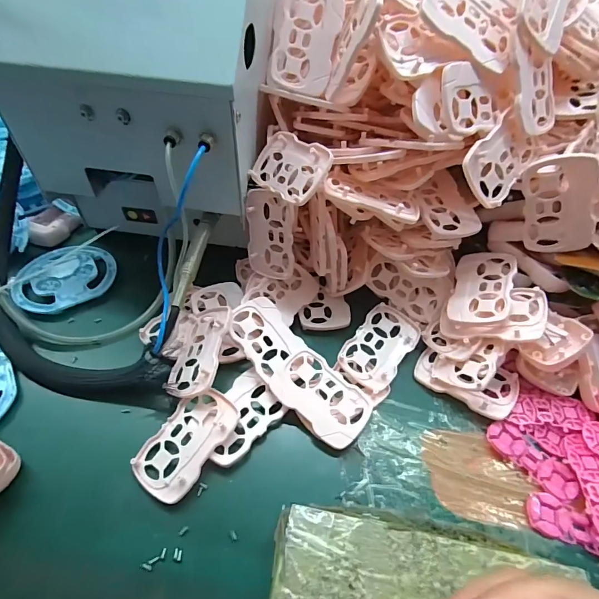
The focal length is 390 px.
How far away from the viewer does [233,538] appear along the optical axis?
0.929ft

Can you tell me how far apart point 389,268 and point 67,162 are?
336 millimetres

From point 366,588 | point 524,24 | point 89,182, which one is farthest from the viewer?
point 89,182

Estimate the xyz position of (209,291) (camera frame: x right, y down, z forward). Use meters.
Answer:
(-0.097, -0.008, 0.417)

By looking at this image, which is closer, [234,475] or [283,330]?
[234,475]

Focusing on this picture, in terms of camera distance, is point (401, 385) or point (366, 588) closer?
point (366, 588)

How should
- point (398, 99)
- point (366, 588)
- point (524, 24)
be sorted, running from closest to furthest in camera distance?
point (366, 588)
point (524, 24)
point (398, 99)

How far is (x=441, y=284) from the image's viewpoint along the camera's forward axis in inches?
16.00

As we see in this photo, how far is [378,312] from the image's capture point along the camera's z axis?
1.315 ft

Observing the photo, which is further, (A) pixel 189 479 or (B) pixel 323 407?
(B) pixel 323 407

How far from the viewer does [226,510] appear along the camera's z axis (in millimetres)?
297

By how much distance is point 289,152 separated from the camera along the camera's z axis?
357 millimetres

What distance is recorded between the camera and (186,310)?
1.375 ft

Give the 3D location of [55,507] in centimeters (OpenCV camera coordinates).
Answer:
(-19.7, 16.8, 31.2)

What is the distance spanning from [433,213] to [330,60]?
169mm

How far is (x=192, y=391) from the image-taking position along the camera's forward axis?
33.1 cm

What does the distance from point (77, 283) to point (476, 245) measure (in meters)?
0.446

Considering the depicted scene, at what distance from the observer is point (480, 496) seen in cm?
31.3

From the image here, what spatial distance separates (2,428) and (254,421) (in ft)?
0.722

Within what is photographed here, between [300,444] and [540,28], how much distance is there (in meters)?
0.393

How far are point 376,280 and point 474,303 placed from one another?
0.096 meters

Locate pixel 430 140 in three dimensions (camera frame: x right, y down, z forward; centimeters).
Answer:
(10.6, -12.9, 31.3)

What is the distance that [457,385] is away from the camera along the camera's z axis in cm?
35.5
